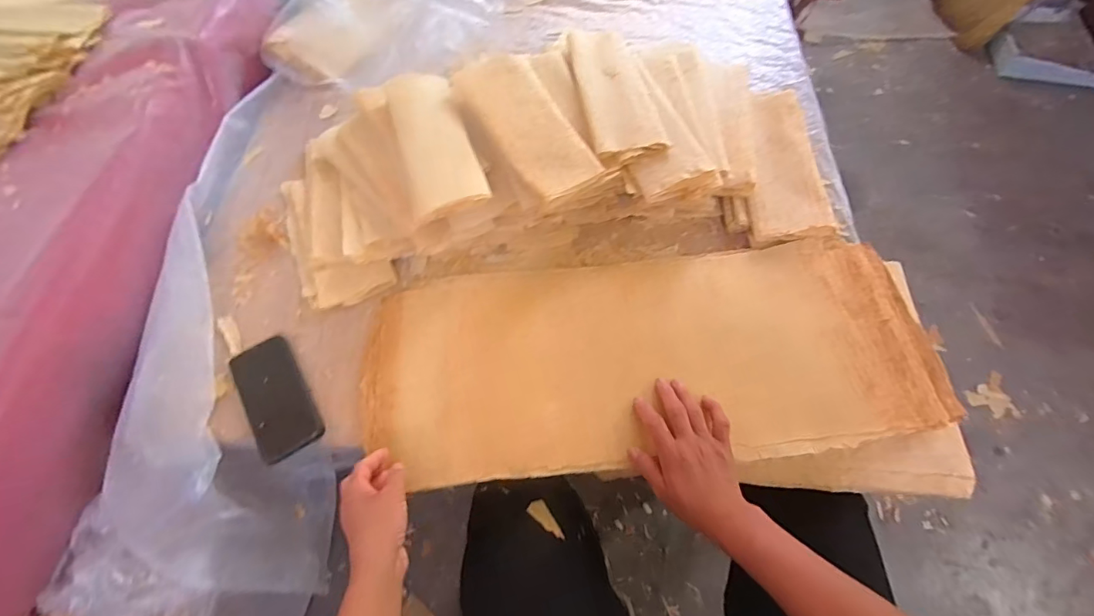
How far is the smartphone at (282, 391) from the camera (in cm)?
63.1
